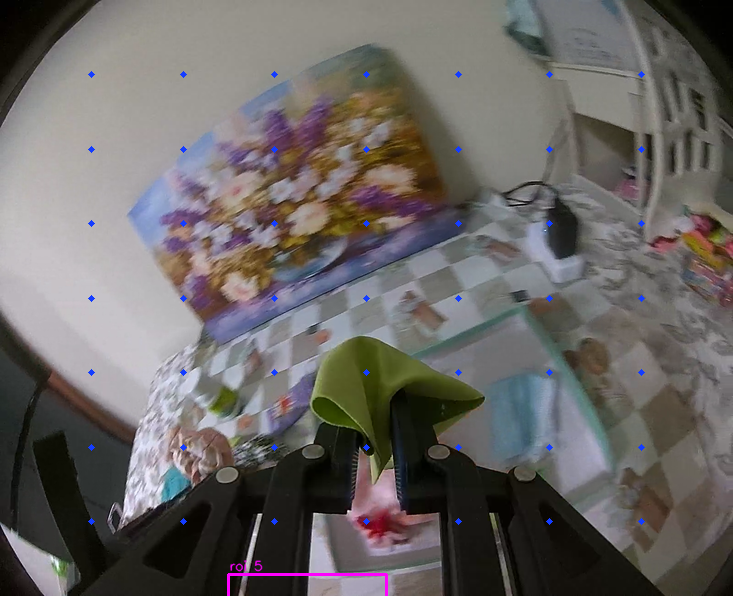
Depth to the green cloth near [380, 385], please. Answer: around 11.0 cm
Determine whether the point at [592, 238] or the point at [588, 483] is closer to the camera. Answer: the point at [588, 483]
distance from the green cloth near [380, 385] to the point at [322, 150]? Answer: around 43.4 cm
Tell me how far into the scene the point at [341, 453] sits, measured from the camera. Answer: around 8.0 cm
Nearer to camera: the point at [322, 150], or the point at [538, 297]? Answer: the point at [538, 297]
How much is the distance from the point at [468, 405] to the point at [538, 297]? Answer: around 29.4 cm
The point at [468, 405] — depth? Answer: around 12.1 cm
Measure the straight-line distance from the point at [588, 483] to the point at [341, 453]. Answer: around 26.7 cm
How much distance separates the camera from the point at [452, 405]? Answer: around 11.9 cm
